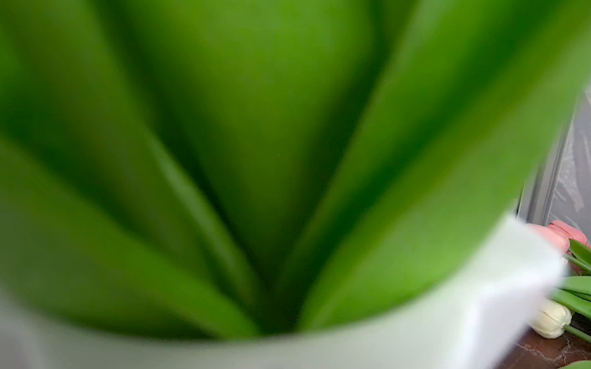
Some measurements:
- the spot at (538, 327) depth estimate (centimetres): 36
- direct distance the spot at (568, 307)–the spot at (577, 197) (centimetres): 25
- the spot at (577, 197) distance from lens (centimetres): 55
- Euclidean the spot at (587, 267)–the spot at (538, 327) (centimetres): 8
